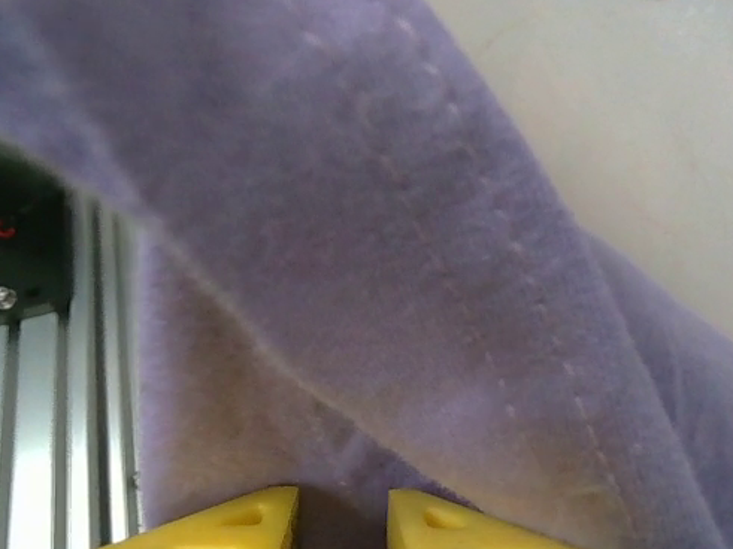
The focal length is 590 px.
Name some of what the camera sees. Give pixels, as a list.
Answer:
- purple cloth (385,246)

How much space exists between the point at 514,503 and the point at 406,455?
1.6 centimetres

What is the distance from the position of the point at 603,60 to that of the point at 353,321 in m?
0.420

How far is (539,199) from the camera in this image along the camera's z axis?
7.0 centimetres

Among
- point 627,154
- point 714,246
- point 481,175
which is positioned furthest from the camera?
point 627,154

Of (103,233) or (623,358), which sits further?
(103,233)

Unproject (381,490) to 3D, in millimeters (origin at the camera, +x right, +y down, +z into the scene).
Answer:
(2, 33, 89)

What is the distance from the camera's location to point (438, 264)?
71 mm

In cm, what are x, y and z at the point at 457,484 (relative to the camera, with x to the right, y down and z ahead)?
(1.3, 2.9, 8.1)

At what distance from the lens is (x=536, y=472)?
76mm

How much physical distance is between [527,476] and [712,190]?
1.117 ft

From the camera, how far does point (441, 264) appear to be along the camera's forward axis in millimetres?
71

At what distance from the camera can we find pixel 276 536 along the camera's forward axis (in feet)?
0.236

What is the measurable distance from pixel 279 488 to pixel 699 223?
1.087 ft

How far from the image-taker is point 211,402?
0.083 meters

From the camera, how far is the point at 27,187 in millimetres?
355

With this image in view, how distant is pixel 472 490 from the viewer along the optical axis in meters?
0.080

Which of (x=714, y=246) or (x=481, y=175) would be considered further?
(x=714, y=246)
